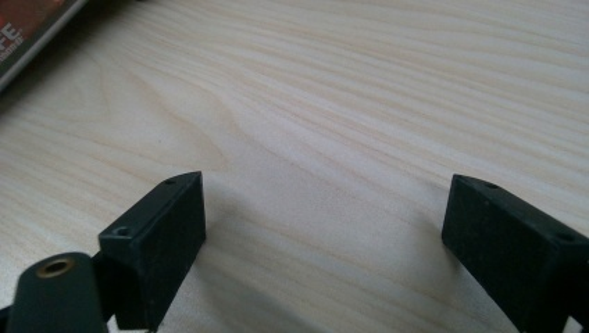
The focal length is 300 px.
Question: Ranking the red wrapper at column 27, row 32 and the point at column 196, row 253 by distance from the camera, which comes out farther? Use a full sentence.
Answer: Between the red wrapper at column 27, row 32 and the point at column 196, row 253, the more distant from the lens is the red wrapper at column 27, row 32.

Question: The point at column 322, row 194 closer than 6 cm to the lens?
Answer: no

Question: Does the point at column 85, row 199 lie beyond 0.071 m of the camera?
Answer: yes

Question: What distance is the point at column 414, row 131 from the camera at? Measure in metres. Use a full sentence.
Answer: The point at column 414, row 131 is at a depth of 0.121 m.

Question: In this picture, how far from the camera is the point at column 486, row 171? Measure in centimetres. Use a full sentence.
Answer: Looking through the camera, the point at column 486, row 171 is about 11.2 cm away.

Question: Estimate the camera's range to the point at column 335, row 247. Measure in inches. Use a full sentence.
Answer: The range from the camera to the point at column 335, row 247 is 3.9 in.

